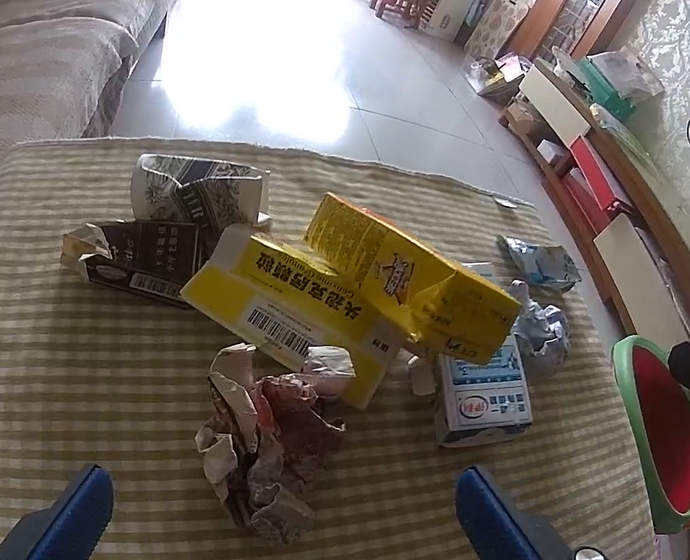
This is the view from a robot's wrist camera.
(1) I want to know how far the point at x=202, y=6 is from the camera. Answer in centimetres.
Solution: 180.4
(2) Going by depth from the camera, is the point at x=280, y=118 the nearer one relative to the point at x=562, y=342?
Solution: No
(3) Where in the image do you see a crumpled brown wrapper, and how far from the camera (in centimetres)? If it isn't there, say "can't see it".
Solution: x=267, y=439, 16.2 cm
